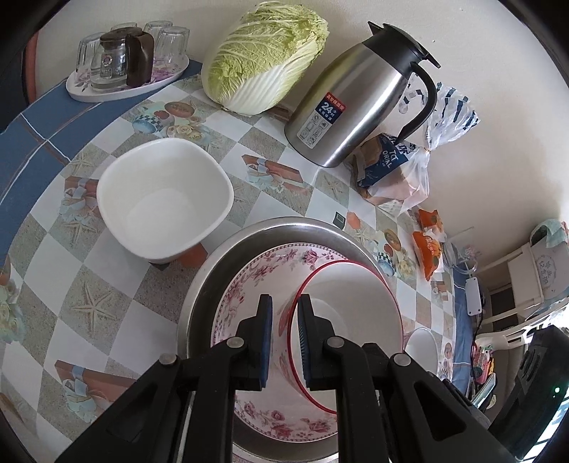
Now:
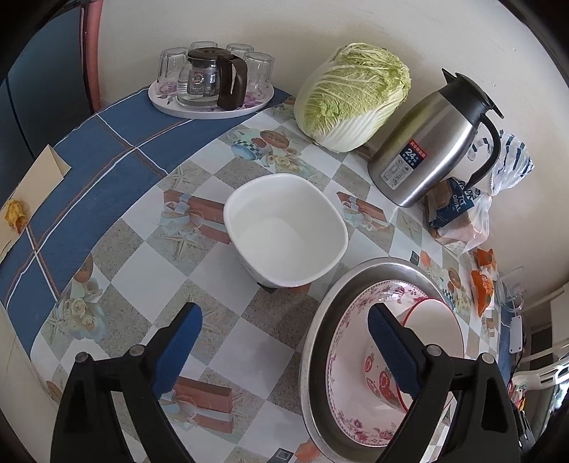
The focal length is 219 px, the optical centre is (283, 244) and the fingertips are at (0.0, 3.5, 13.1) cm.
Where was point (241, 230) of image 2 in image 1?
[124, 205]
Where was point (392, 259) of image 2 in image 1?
[298, 218]
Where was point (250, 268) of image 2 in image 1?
[120, 243]
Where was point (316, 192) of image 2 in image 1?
[201, 153]
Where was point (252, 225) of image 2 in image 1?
[139, 198]
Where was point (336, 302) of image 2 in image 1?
[221, 273]
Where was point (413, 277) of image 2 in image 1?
[326, 238]
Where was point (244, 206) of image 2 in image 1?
[121, 177]
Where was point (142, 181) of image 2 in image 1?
[49, 172]
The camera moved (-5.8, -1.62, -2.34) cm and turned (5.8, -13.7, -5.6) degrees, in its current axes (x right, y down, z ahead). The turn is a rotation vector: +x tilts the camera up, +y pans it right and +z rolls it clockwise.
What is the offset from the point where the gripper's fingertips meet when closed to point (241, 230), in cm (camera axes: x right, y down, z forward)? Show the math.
In image 1: (124, 205)
Lens distortion: too large to triangulate
Estimated depth ≈ 23.4 cm
Right of the camera ≈ -4.6 cm
Down from the camera ≈ -1.6 cm
From the fingertips = (right, down, depth) − fingertips = (-4.6, -1.6, 23.4) − (0.0, 3.5, 13.1) = (-4.6, -5.1, 10.3) cm
Between the fingers? no
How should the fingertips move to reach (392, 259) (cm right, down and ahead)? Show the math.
In image 1: (298, 218)
Lens distortion: too large to triangulate
Estimated depth ≈ 21.7 cm
Right of the camera ≈ 11.8 cm
Down from the camera ≈ 1.6 cm
From the fingertips = (right, down, depth) − fingertips = (11.8, 1.6, 21.7) − (0.0, 3.5, 13.1) = (11.8, -1.9, 8.6) cm
Between the fingers? no
